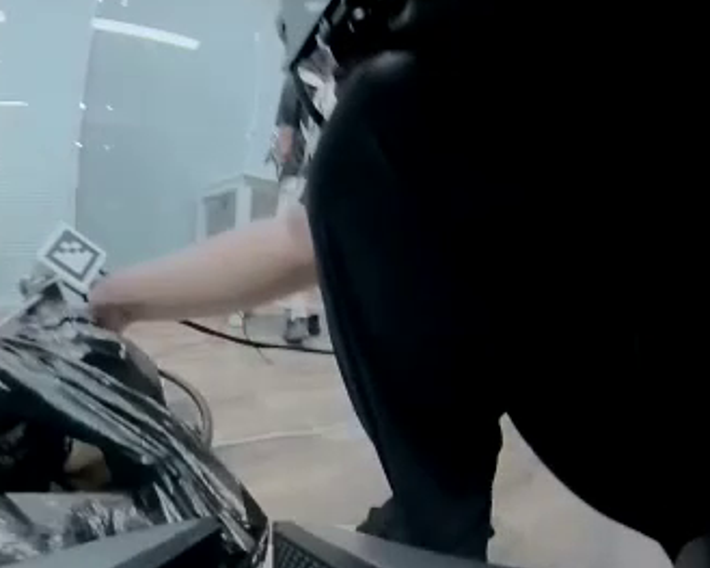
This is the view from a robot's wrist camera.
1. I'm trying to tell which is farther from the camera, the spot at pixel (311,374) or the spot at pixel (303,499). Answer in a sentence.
Checking the spot at pixel (311,374) against the spot at pixel (303,499), the farther from the camera turns out to be the spot at pixel (311,374).
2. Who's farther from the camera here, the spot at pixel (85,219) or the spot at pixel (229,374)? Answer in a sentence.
Checking the spot at pixel (85,219) against the spot at pixel (229,374), the farther from the camera turns out to be the spot at pixel (85,219).
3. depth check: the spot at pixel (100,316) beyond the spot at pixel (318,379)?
no
